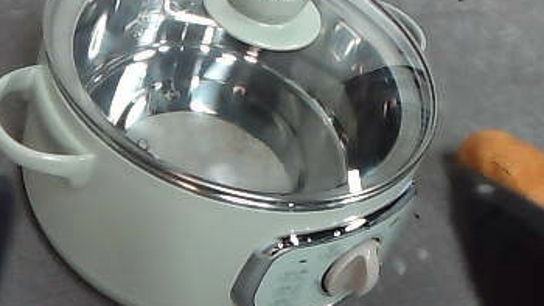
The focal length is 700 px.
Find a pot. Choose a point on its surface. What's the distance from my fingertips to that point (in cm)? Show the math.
Where the fingertips would meet: at (232, 194), depth ≈ 13.3 cm
Pot: at (230, 121), depth ≈ 55.2 cm
Forward = object depth − fingertip depth = 55.2 − 13.3 = 41.9 cm
Right of the fingertips ≈ -0.2 cm
Down from the fingertips ≈ 2.8 cm
Distance = √(forward² + right² + down²) = √(41.9² + (-0.2)² + 2.8²) = 42.0 cm
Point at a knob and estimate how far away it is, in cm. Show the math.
Location: (352, 275)
Opposite edges: (323, 288), (378, 260)
Size in pixels = √((378 − 323)² + (288 − 260)²) = 62 px
Physical size ≈ 3.3 cm
Distance from the camera = focal length × physical size ÷ size in pixels = 700 × 3.3 ÷ 62 = 37.3 cm
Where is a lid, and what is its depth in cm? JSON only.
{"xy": [233, 67], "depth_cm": 52.8}
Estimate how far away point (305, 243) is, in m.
0.349
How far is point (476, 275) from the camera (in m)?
0.123
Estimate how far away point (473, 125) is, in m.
0.644
